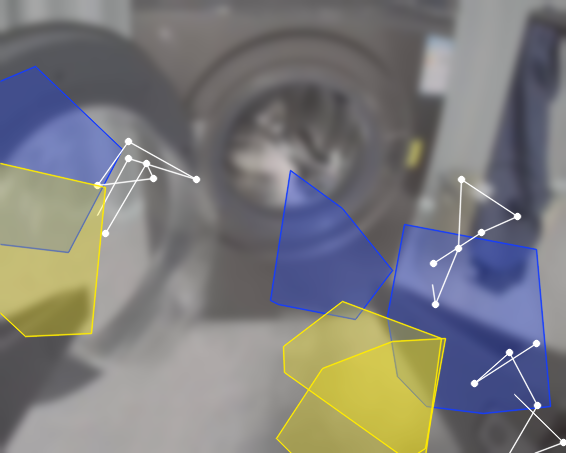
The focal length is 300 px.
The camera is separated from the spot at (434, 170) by 53.0 inches.
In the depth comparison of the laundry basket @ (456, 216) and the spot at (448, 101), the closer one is the laundry basket @ (456, 216).
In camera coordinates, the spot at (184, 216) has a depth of 16.6 inches.
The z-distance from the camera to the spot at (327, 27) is 16.7 inches.
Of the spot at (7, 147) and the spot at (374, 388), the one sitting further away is the spot at (374, 388).
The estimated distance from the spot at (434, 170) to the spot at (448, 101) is 12.4 inches.
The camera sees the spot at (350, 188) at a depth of 25.3 inches.
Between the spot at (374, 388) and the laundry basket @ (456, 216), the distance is 19.2 inches.
